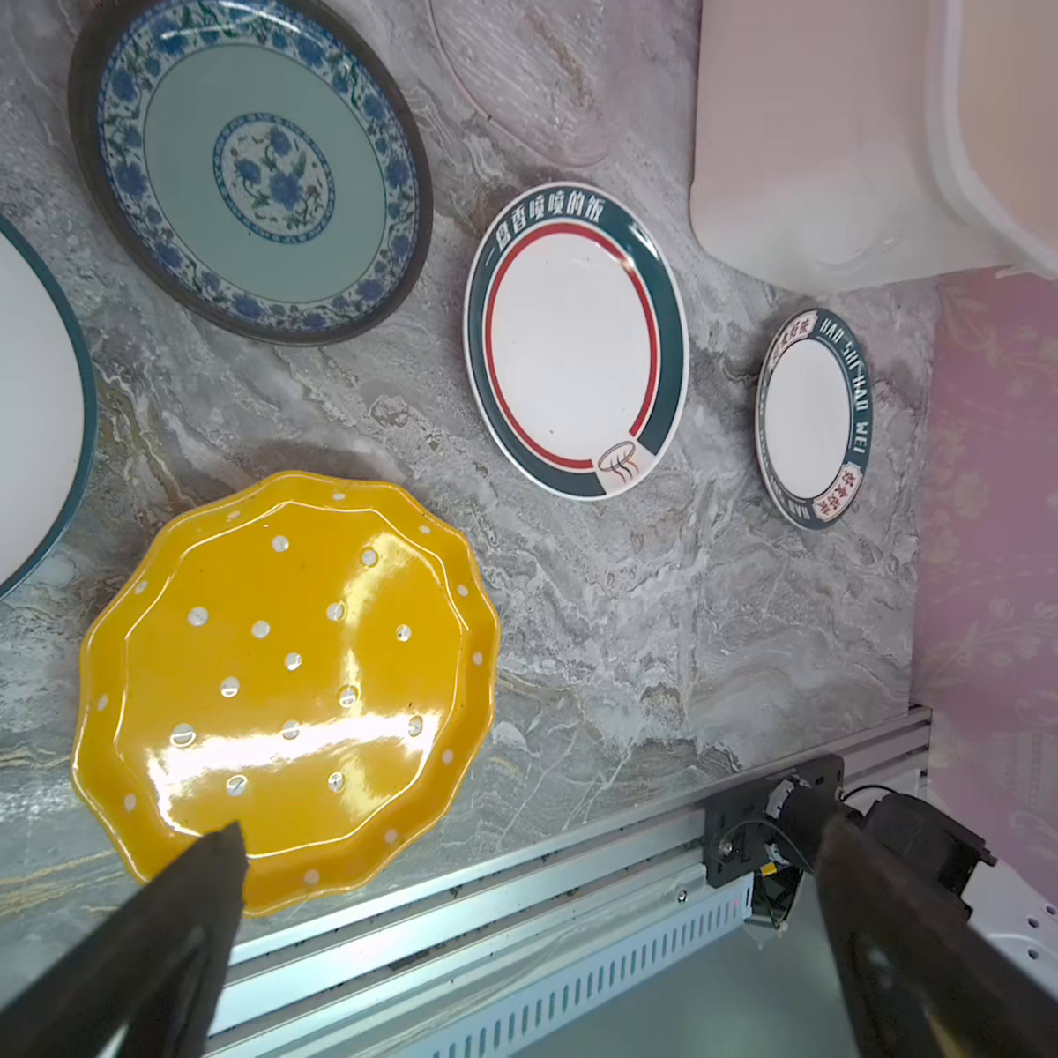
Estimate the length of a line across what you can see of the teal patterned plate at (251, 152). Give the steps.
Actual span ≈ 14.9 cm
Edge pixels: (84, 172), (428, 172)
Span in pixels = 428 - 84 = 344 px
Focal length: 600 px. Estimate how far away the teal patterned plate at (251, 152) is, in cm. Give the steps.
Distance from the camera = focal length × actual span / span in pixels = 600 × 14.9 / 344 = 26.0 cm
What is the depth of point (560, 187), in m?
0.354
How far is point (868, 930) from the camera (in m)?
0.081
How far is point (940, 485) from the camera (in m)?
0.725
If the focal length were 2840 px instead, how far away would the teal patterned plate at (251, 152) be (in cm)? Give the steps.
Distance from the camera = focal length × actual span / span in pixels = 2840 × 14.9 / 344 = 123.0 cm
